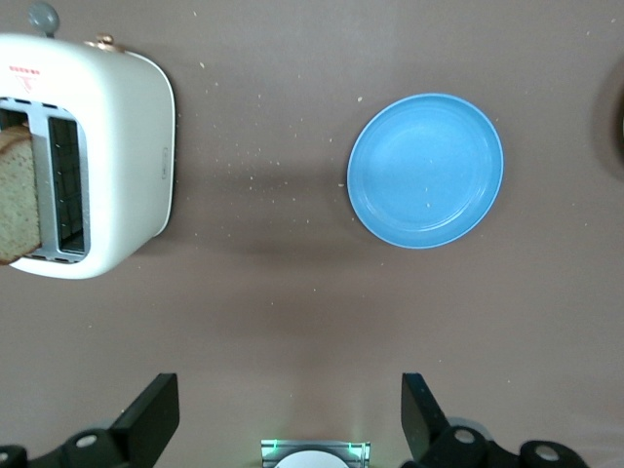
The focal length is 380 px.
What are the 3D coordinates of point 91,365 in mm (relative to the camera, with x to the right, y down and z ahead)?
(-367, 208, 614)

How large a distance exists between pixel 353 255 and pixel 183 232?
0.24 meters

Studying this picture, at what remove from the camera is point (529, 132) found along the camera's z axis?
0.48 meters

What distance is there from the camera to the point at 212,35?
0.45 metres

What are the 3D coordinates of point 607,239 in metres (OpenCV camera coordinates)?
(0.419, 0.002, 0.536)

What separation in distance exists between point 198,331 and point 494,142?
50.1 centimetres

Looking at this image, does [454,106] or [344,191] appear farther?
[344,191]

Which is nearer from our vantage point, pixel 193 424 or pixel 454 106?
pixel 454 106

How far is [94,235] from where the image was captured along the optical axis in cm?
36.0

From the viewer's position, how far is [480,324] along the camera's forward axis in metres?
0.59

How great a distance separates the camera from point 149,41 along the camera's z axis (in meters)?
0.45

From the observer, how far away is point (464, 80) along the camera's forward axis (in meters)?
0.46

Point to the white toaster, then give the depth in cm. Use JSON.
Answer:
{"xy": [122, 136], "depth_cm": 34.8}

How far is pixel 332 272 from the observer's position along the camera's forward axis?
0.56 meters

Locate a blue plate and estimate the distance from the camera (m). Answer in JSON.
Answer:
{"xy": [426, 171], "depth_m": 0.496}

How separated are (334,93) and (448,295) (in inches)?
13.22

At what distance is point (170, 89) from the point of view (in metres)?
0.45

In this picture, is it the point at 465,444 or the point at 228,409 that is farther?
the point at 228,409

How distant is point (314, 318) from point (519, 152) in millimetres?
369
